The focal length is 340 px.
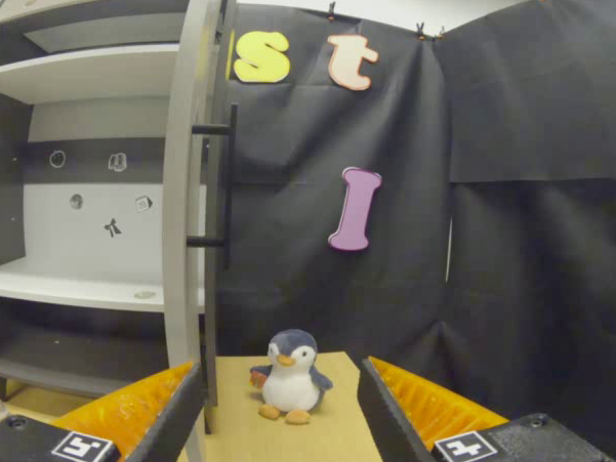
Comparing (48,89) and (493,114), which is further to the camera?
(493,114)

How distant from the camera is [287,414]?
0.629 m

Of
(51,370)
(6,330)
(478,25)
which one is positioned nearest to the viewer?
(51,370)

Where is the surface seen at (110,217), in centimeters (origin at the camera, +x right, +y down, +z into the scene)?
(-42.4, -3.5, 61.4)

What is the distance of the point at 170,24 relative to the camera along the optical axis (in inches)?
20.77

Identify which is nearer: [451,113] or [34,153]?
[34,153]

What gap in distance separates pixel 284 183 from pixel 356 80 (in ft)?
1.680

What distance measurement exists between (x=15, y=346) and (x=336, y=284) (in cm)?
98.1

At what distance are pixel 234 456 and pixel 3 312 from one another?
685 mm

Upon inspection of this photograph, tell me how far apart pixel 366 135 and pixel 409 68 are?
40.5 cm

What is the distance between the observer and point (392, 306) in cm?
114.1

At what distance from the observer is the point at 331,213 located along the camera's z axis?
1.058 m

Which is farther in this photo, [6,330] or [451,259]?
[451,259]

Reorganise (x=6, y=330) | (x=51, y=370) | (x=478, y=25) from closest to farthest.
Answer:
(x=51, y=370) < (x=6, y=330) < (x=478, y=25)

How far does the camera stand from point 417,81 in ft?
3.645

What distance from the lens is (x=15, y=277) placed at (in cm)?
42.3

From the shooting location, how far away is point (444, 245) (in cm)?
114.9

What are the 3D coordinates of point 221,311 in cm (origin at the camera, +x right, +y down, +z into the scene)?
(-26.8, 29.0, 97.7)

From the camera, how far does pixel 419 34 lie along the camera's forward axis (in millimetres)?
1111

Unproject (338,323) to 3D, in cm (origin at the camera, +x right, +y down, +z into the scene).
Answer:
(11.2, 36.4, 110.2)

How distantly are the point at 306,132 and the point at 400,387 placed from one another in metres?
0.998

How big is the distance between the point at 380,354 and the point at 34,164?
131.2 cm

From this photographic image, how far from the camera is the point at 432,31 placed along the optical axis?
1128mm
